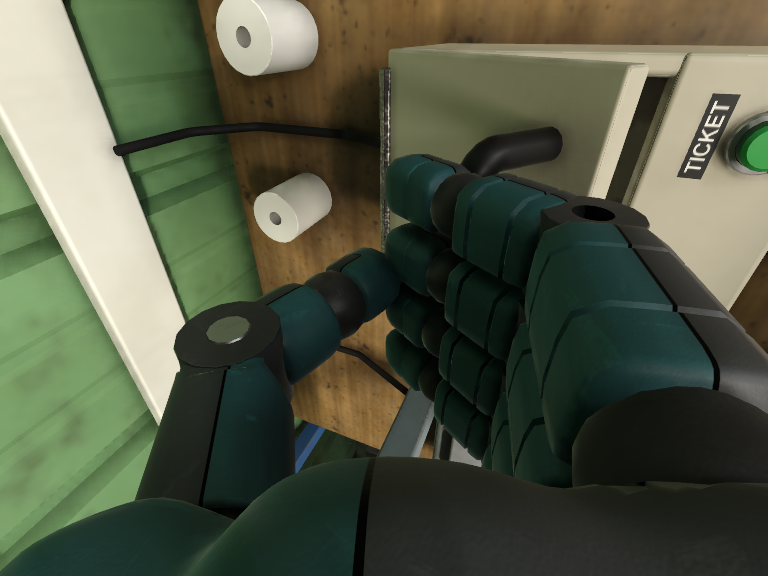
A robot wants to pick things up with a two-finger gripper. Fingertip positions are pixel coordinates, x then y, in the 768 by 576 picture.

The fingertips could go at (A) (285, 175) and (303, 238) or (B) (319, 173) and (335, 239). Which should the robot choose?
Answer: A

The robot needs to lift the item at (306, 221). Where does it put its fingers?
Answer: [[271, 177], [310, 237]]

